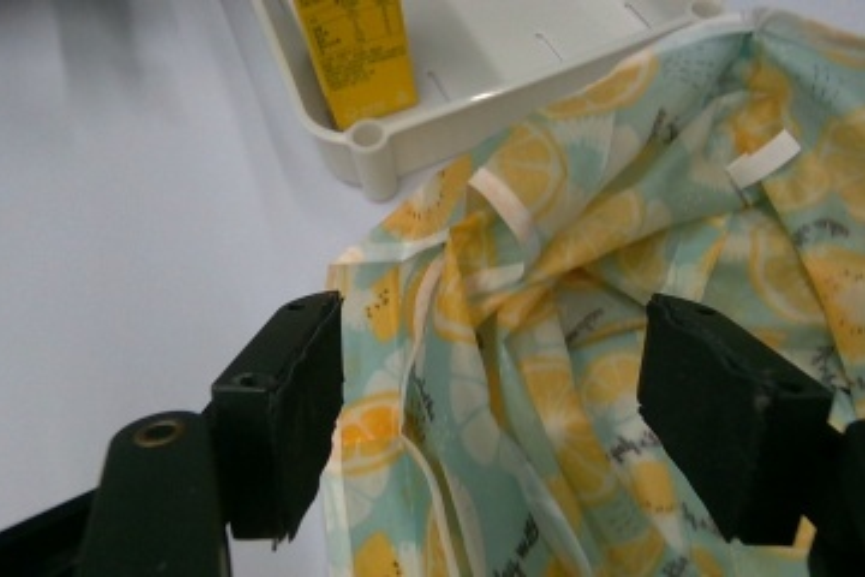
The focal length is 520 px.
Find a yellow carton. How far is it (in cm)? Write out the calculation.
Position in the image: (354, 34)
Edge pixels: (316, 65), (405, 37)
Size in the image = √((405 − 316)² + (65 − 37)²) = 93 px
Actual size ≈ 4.0 cm
Depth = focal length × actual size ÷ size in the image = 520 × 4.0 ÷ 93 = 22.4 cm
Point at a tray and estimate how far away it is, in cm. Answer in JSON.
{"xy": [503, 54], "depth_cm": 27.7}
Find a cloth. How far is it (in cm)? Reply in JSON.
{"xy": [729, 181], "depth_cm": 20.1}
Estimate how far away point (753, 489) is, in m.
0.070
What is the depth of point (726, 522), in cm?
7.4
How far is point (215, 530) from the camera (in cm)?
5.1
